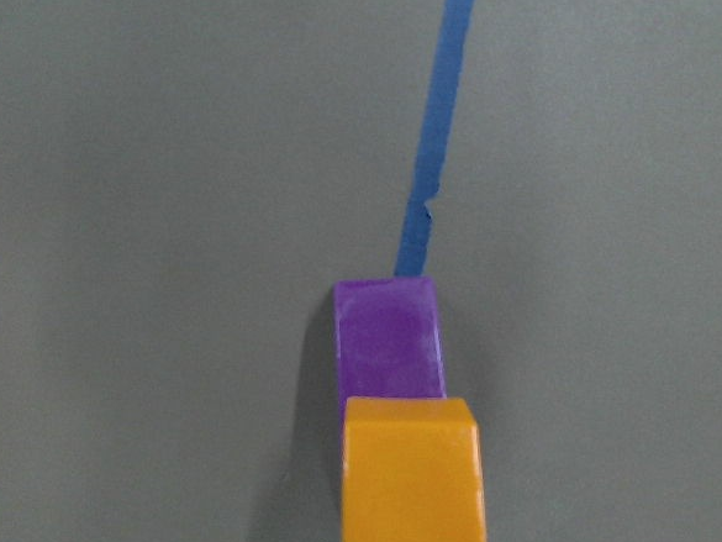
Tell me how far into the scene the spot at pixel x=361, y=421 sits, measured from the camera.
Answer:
Close to 132 mm.
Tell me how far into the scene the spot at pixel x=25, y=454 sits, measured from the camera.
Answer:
Close to 196 mm.
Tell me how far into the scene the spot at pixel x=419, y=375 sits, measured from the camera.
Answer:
Close to 172 mm.
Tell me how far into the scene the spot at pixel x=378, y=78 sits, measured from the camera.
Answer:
Close to 198 mm.
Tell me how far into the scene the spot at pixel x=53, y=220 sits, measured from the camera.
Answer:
Close to 197 mm.
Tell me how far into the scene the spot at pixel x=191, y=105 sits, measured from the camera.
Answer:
Close to 198 mm.
